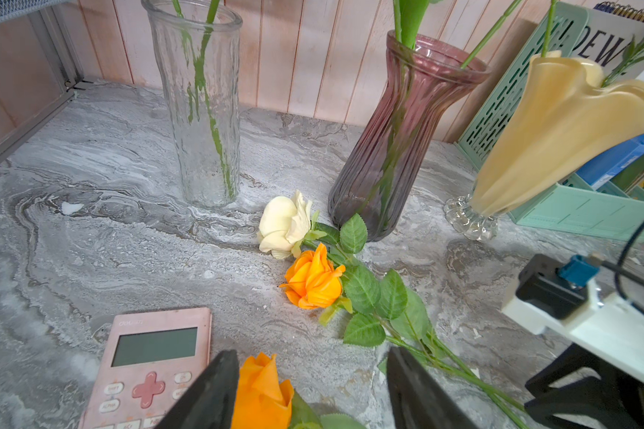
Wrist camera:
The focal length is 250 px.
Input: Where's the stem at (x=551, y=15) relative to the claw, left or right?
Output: Right
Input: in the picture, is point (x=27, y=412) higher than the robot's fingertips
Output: Nope
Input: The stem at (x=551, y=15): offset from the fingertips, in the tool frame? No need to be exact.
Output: Right 0.25 m, up 0.15 m, forward 0.26 m
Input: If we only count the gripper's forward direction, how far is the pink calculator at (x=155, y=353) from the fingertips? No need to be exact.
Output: 0.07 m
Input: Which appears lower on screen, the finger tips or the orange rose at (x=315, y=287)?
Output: The finger tips
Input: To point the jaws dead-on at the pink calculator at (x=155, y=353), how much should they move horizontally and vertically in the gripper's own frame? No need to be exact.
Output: Left 0.13 m, down 0.10 m
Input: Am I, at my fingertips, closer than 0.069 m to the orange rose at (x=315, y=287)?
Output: Nope
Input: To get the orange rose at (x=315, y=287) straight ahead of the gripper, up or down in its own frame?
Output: Down
